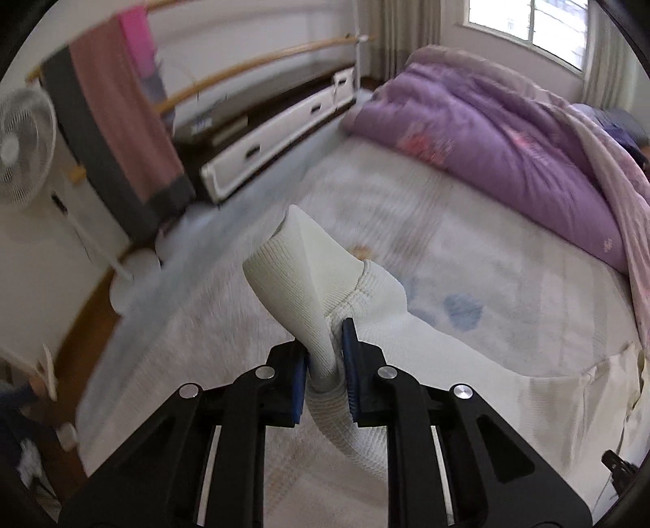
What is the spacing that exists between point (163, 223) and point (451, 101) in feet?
3.50

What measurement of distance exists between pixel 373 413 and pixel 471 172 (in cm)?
49.2

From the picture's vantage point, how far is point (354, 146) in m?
0.48

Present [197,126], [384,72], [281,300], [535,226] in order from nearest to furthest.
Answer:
[281,300]
[535,226]
[197,126]
[384,72]

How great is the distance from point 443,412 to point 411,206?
1.184ft

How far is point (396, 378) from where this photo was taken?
74 mm

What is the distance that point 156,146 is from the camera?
2.176 ft

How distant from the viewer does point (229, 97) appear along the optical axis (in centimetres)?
114.0

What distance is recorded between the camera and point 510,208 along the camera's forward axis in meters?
0.37

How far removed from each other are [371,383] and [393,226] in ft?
1.02

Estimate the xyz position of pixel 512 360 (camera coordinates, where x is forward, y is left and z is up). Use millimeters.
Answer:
(235, -237, -123)

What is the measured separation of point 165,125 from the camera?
2.184 feet

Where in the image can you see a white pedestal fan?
(24,150)

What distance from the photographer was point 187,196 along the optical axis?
2.922ft

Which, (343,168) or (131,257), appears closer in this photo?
(343,168)

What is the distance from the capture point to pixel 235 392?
0.07m

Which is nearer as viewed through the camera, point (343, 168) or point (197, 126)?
point (343, 168)

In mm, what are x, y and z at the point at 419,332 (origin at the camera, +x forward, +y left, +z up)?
(184, -74, -55)

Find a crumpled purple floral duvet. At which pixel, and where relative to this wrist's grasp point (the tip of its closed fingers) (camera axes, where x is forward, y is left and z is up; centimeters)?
(508, 134), offset (24.8, -39.5, 31.4)
